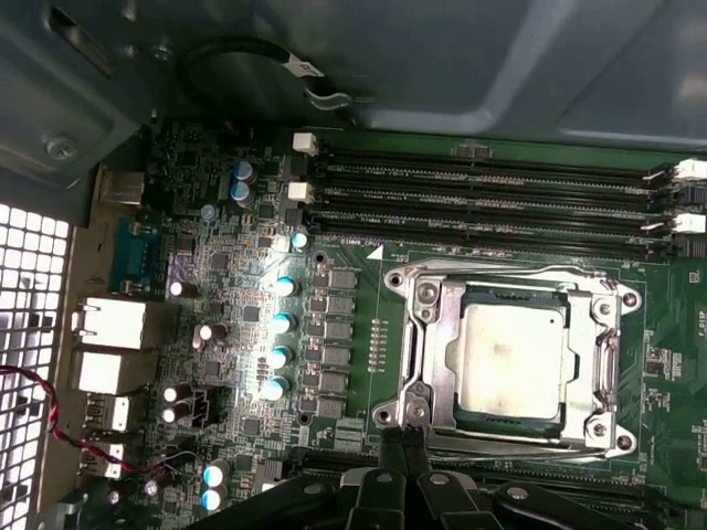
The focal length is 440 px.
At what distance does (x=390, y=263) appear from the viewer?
182 millimetres

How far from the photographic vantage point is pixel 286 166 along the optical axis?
186mm

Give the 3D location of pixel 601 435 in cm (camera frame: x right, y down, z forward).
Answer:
(9.5, 6.2, 16.5)

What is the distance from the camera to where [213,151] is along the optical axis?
7.54 inches

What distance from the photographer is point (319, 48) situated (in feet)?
0.459

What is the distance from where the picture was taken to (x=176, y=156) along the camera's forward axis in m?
0.192

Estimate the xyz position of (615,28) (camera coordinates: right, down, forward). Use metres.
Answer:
(0.069, -0.064, 0.113)

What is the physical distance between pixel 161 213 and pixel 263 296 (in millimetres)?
56

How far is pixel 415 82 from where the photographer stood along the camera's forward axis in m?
0.156

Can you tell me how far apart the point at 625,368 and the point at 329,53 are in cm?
16.3

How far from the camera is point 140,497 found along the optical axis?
0.179 meters

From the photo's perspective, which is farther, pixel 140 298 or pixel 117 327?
pixel 140 298

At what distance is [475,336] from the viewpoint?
170mm

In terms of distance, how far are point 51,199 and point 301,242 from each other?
0.086 meters

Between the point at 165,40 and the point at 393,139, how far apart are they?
0.093 m

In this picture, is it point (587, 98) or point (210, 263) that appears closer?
point (587, 98)

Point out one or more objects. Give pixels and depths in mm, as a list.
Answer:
- case wall [443, 65]: 144 mm
- cpu cover [433, 331]: 172 mm
- thin metal lever rod [519, 456]: 170 mm
